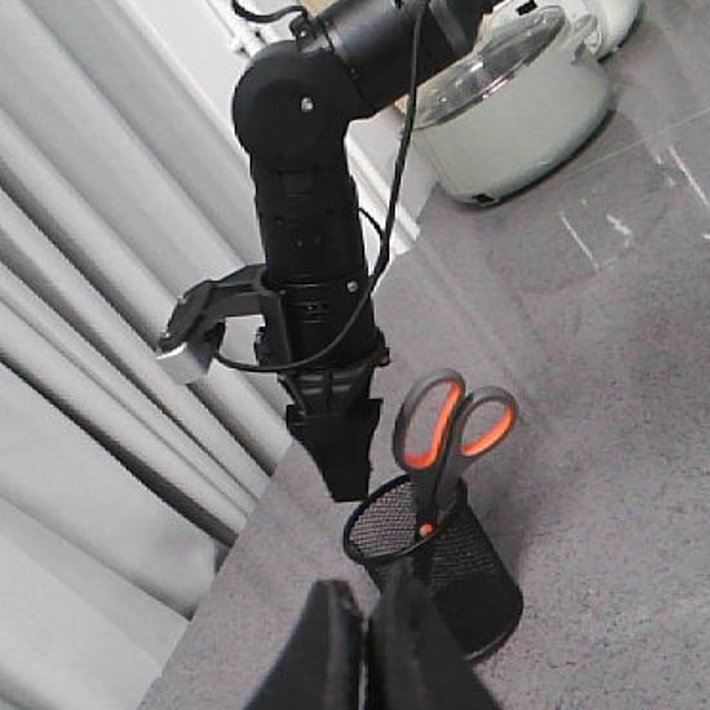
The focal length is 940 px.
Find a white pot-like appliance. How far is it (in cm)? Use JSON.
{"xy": [502, 117], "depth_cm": 110.0}
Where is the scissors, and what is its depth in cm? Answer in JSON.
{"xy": [438, 457], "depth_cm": 56.5}
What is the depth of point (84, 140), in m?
0.972
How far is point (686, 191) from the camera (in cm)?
91.6
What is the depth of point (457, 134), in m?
1.131
